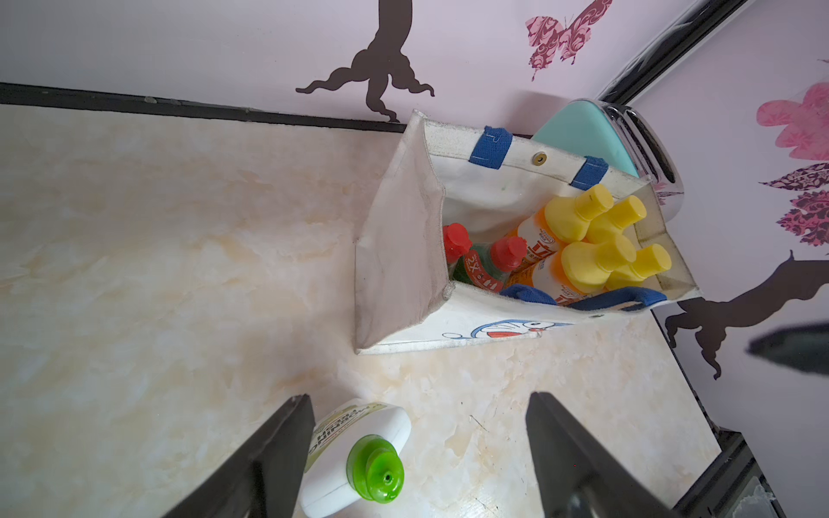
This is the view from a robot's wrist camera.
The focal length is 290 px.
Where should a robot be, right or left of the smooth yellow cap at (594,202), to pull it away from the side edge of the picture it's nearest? Left
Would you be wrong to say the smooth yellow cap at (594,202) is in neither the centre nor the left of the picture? No
